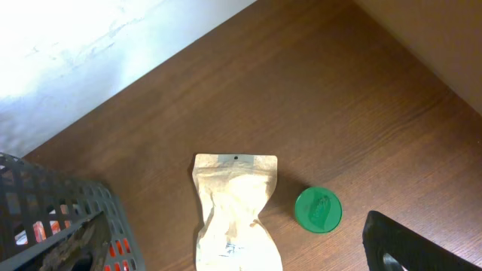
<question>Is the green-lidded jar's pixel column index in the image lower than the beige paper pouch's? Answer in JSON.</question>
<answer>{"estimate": "no"}</answer>
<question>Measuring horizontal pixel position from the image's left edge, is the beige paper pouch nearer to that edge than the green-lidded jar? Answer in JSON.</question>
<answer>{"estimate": "yes"}</answer>
